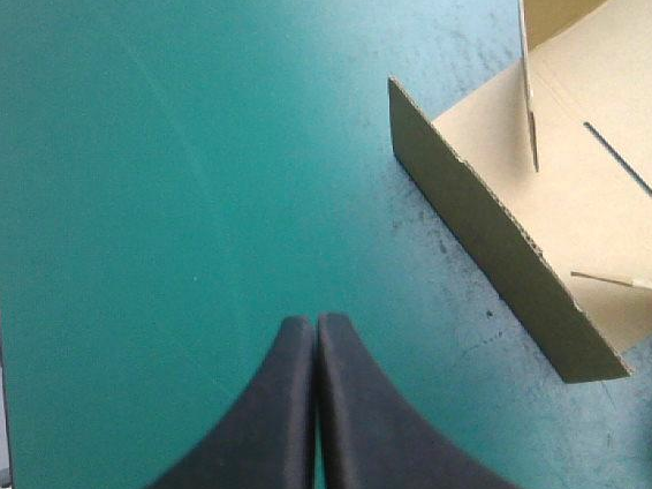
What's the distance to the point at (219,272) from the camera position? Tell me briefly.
The point at (219,272) is at a depth of 0.415 m.
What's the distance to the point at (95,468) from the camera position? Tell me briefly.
The point at (95,468) is at a depth of 0.414 m.
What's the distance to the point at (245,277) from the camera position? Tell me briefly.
The point at (245,277) is at a depth of 0.409 m.
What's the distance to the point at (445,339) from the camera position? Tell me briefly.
The point at (445,339) is at a depth of 0.363 m.
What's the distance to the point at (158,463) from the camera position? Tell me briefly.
The point at (158,463) is at a depth of 0.401 m.
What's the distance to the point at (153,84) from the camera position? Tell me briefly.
The point at (153,84) is at a depth of 0.465 m.
